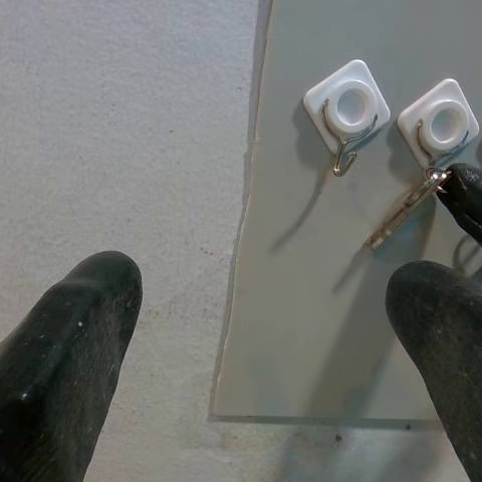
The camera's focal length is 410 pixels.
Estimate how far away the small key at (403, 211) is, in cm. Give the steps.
Real span ≈ 6.5 cm
Edges: (372, 248), (442, 169)
Apparent span = sqrt((442 - 372)^2 + (248 - 169)^2) = 106 px
Depth = focal length * real span / apparent span = 410 * 6.5 / 106 = 25.1 cm
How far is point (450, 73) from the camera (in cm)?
24.9
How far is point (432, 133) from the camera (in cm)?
24.9
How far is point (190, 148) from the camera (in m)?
0.24
